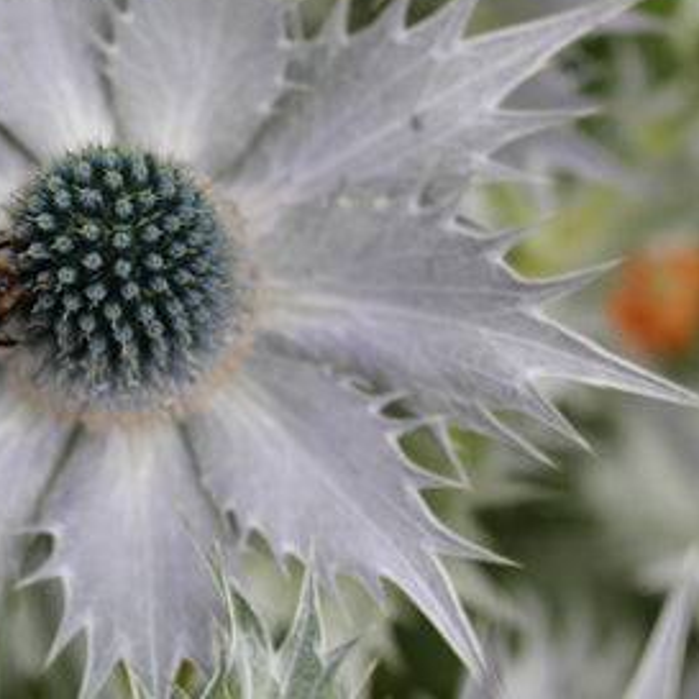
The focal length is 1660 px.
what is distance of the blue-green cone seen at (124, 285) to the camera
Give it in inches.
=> 6.0
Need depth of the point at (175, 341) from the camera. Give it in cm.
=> 15.5
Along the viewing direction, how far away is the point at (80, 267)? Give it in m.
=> 0.152
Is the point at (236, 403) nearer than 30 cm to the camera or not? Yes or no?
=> Yes.
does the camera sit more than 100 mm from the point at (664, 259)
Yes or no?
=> Yes.
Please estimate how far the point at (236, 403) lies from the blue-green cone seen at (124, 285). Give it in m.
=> 0.018
